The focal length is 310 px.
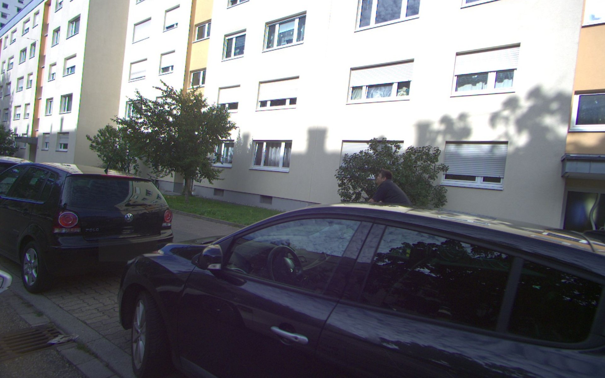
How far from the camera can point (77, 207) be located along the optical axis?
3477 millimetres

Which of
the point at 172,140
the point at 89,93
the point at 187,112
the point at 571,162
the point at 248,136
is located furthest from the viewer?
the point at 89,93

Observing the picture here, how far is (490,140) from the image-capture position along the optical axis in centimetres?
932

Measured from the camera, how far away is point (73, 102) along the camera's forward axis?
2240 centimetres

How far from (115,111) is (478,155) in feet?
80.8

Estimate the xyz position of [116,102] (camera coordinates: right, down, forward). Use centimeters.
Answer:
(-1419, -690, 2354)

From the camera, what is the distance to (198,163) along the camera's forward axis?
11.7m

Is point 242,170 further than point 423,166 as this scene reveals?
Yes

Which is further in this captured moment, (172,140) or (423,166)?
(172,140)

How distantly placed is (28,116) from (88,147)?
12.3m

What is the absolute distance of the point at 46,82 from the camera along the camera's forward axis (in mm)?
26220

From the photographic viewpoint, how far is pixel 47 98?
25810 mm

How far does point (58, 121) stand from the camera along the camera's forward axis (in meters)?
24.1

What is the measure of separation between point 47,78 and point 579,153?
115 feet

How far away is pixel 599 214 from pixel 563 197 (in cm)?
111

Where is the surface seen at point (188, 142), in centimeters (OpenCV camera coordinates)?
(-429, -196, 1152)

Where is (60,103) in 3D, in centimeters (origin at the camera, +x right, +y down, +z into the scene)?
(-1878, -696, 2398)

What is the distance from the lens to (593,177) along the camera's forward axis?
7.81 metres

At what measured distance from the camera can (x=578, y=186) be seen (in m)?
8.54

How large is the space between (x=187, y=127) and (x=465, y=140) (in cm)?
938

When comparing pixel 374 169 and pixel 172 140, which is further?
pixel 172 140

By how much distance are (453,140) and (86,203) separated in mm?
9812

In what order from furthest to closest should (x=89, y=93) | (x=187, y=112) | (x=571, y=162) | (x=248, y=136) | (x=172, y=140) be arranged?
(x=89, y=93) > (x=248, y=136) > (x=187, y=112) > (x=172, y=140) > (x=571, y=162)
